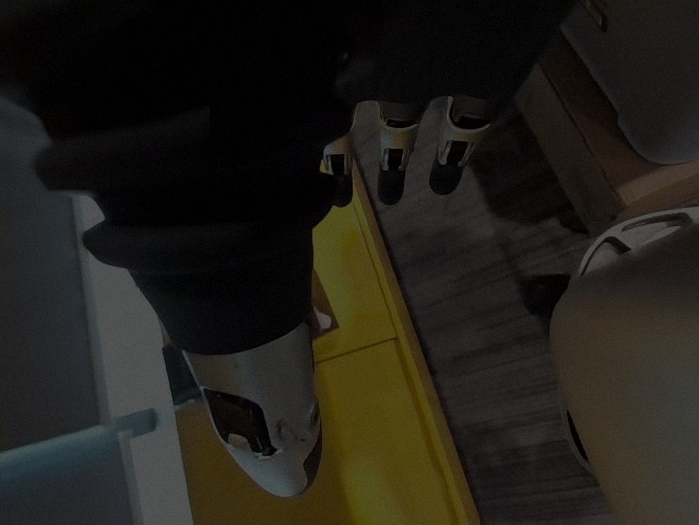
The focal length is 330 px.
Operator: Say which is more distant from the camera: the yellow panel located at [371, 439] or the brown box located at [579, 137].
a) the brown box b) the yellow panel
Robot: b) the yellow panel
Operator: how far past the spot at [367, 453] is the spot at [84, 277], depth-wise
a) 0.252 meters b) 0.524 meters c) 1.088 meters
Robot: b) 0.524 meters
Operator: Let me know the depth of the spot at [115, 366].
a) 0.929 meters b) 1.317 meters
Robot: a) 0.929 meters
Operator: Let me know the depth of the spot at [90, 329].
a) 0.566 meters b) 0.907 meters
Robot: b) 0.907 meters
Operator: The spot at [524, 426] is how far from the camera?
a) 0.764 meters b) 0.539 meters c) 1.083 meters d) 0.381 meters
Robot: b) 0.539 meters
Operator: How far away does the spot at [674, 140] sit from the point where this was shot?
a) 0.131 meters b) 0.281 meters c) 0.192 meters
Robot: b) 0.281 meters
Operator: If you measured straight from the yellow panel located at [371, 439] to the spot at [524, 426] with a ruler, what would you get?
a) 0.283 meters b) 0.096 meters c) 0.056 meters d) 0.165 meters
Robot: a) 0.283 meters
